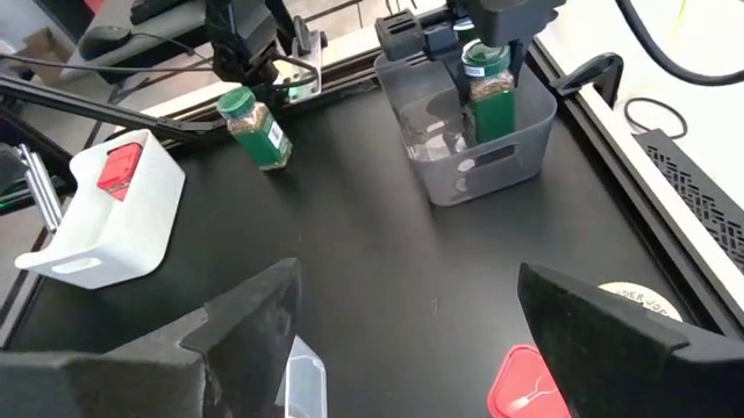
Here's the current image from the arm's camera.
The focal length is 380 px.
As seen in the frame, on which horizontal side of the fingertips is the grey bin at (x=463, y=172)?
Right.
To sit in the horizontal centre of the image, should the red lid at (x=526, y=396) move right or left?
Left.
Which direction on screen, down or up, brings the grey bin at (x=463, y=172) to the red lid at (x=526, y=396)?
Down.
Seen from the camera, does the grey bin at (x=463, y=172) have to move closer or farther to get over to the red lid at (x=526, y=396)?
Closer.
